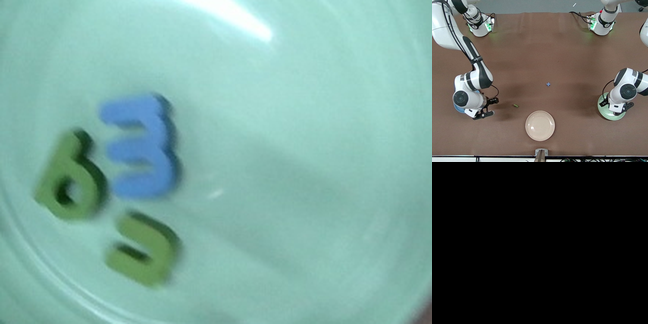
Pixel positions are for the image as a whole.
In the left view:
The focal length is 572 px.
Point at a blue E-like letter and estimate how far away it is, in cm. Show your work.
Pixel: (141, 149)
Endpoints: (133, 98), (148, 198)
Span in pixels = sqrt((148 - 133)**2 + (198 - 98)**2) = 101 px
Real span ~ 3.7 cm
Depth = focal length * real span / span in pixels = 572 * 3.7 / 101 = 21.0 cm
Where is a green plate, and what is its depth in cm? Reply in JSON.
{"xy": [364, 96], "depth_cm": 19.4}
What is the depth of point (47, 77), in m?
0.214
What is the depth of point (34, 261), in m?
0.224
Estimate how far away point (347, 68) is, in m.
0.194
